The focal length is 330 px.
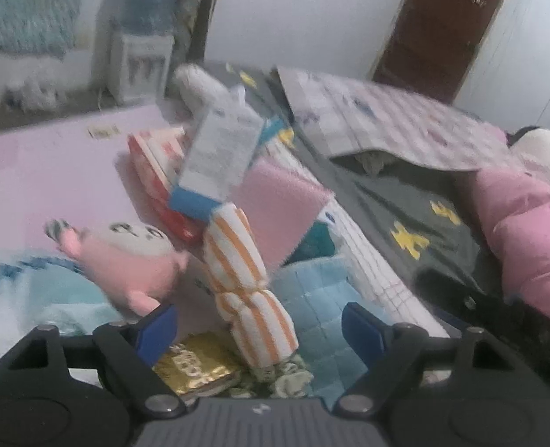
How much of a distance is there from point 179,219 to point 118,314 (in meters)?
0.154

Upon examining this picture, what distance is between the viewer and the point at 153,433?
0.050m

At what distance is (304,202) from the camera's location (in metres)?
0.309

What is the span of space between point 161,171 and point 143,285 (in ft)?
0.593

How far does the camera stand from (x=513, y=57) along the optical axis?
61.30 inches

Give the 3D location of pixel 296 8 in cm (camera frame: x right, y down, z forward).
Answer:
(14.9, -139.7, 183.3)

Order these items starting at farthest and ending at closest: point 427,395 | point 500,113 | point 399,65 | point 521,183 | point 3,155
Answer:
point 399,65 → point 500,113 → point 521,183 → point 3,155 → point 427,395

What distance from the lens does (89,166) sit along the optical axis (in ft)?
1.393

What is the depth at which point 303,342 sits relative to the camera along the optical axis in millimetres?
285

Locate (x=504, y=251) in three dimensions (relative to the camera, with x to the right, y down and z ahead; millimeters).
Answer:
(360, 39, 431)

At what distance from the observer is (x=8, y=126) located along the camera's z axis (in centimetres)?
111.2

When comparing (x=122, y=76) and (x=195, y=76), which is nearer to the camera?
(x=195, y=76)

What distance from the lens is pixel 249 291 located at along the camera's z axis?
0.825 ft

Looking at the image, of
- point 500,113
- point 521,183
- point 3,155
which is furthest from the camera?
point 500,113

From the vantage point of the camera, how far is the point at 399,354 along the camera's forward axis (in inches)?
3.23

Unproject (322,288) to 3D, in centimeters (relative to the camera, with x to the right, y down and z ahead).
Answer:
(4.6, 6.3, 31.8)

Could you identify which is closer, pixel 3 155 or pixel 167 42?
pixel 3 155

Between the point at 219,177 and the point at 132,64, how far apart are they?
1.393 metres

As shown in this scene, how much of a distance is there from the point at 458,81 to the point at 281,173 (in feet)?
7.901

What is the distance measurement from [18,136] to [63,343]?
0.532m

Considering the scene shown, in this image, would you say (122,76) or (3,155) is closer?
(3,155)

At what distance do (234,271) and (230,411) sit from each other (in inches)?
7.66

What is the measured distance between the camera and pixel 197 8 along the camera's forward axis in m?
1.421
